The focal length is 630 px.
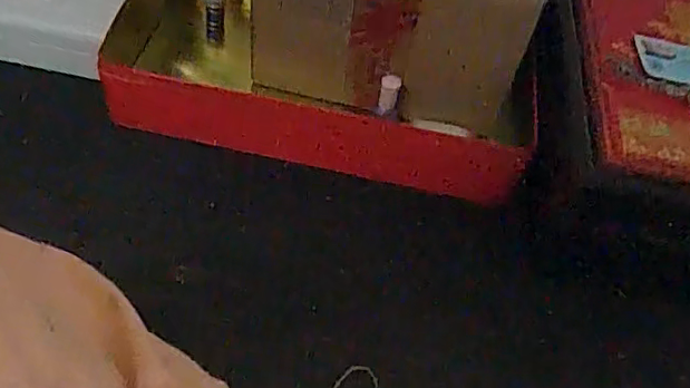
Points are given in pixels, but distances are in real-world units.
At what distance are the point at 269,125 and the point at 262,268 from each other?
19.5 cm

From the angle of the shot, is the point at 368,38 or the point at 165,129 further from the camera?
the point at 368,38

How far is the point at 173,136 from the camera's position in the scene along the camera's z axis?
2.111ft

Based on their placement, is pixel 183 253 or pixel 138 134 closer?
pixel 138 134

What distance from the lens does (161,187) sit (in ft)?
2.258

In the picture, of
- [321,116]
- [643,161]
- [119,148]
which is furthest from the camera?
[119,148]

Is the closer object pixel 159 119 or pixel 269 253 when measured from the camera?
pixel 159 119

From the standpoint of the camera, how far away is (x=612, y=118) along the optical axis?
55.1 cm

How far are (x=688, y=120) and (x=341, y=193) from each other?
318 millimetres

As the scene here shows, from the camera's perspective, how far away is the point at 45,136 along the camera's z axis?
67.9 cm

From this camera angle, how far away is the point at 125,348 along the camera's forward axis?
0.940ft

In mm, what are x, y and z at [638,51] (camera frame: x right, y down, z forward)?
(265, -131, 588)

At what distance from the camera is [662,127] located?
1.766ft

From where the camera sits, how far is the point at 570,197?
22.74 inches

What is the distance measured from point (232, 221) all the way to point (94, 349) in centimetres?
43.4

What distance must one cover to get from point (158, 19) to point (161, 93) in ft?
0.619

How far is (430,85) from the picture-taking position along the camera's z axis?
71.0cm

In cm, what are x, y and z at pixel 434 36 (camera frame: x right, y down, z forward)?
(9.0, -16.3, 64.6)

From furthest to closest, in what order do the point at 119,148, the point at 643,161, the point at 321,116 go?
the point at 119,148, the point at 321,116, the point at 643,161

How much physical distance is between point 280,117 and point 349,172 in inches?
3.67

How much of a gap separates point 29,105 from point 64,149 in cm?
6.1

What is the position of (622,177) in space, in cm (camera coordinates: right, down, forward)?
(23.1, -1.5, 54.9)

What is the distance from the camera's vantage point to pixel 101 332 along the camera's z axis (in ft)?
0.920
